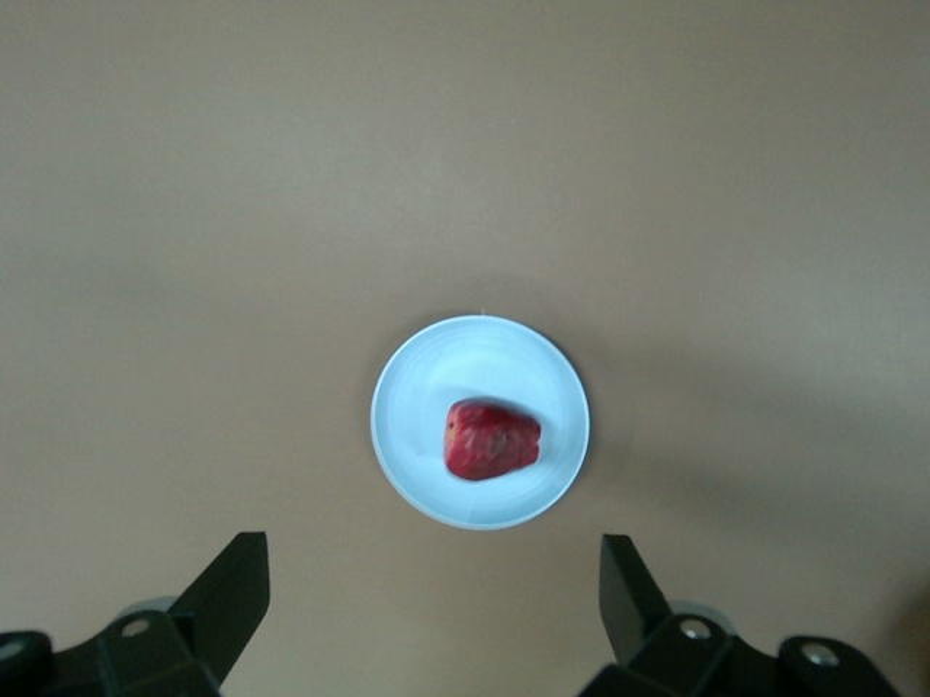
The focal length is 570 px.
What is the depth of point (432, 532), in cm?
56.1
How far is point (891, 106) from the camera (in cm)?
45.4
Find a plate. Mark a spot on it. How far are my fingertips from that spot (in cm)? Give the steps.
Where the fingertips would meet: pixel (434, 567), depth ≈ 16.4 cm
Plate: pixel (457, 359), depth ≈ 52.6 cm
Ahead = object depth - fingertip depth = 52.6 - 16.4 = 36.2 cm
Right of the fingertips ≈ -0.1 cm
Down from the fingertips ≈ -5.8 cm
Total distance = sqrt(ahead^2 + right^2 + down^2) = sqrt(36.2^2 + (-0.1)^2 + (-5.8)^2) = 36.7 cm
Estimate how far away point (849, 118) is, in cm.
45.9
